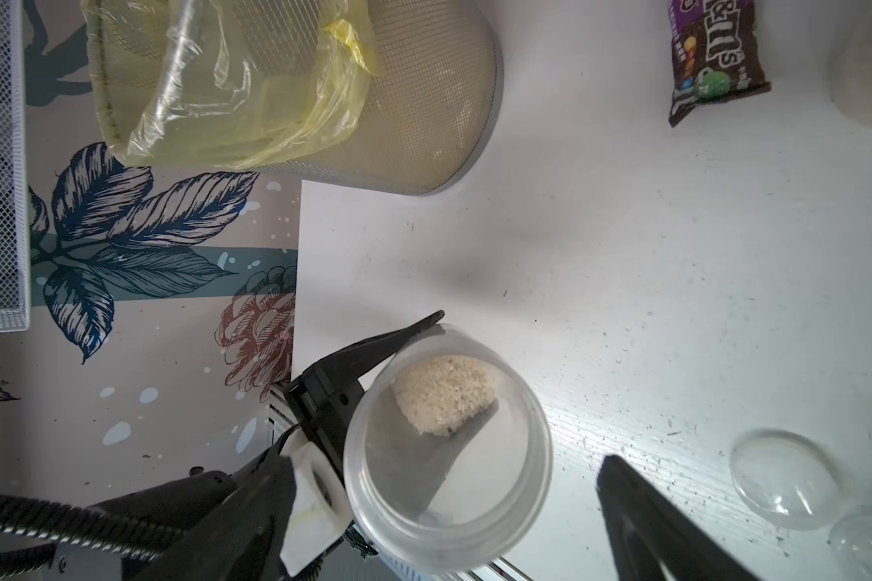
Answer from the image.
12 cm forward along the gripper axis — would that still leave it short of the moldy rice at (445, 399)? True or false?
False.

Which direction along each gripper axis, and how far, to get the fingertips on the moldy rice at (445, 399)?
Left: 0.2 cm, down: 5.5 cm, forward: 8.3 cm.

